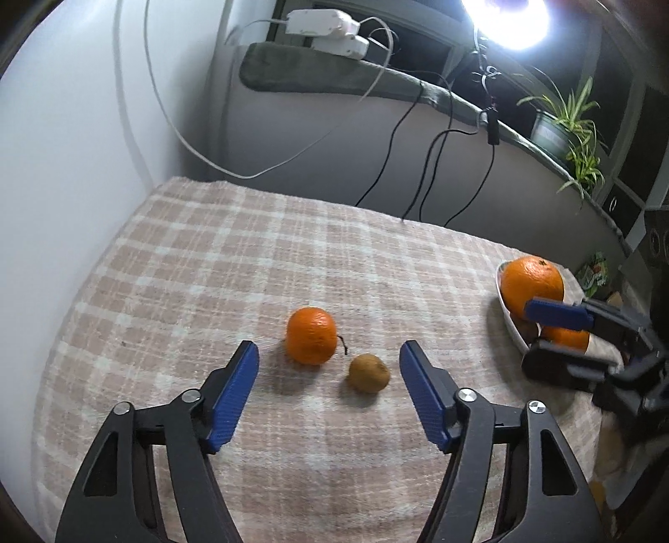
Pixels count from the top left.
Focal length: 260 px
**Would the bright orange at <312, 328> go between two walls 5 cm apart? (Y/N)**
Y

